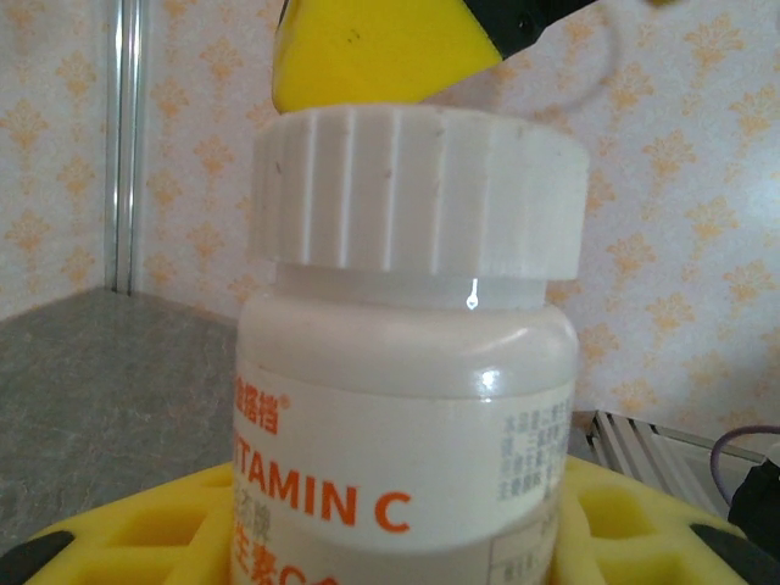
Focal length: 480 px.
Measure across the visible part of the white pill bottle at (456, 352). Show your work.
Actual size ≈ 4.2 cm
Endpoints: (239, 340), (575, 359)
Size in the image = √((575 - 239)² + (359 - 340)²) = 337 px
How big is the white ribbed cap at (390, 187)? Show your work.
Actual size ≈ 4.1 cm
Endpoints: (256, 179), (585, 200)
Size in the image = √((585 - 256)² + (200 - 179)²) = 330 px
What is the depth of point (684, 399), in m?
0.635
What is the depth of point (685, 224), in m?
0.573
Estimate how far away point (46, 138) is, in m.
0.566
